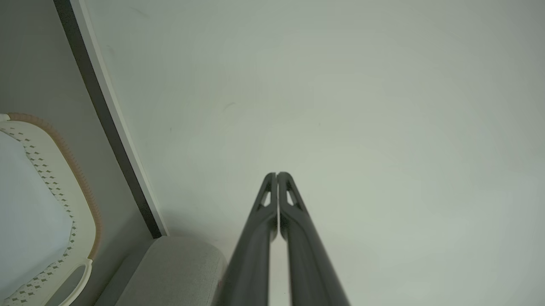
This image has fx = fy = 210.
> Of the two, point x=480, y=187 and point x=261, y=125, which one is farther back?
point x=480, y=187
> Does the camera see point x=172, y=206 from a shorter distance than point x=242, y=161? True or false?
false
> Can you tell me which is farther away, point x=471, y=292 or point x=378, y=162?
point x=471, y=292
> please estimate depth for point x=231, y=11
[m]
roughly 0.446 m
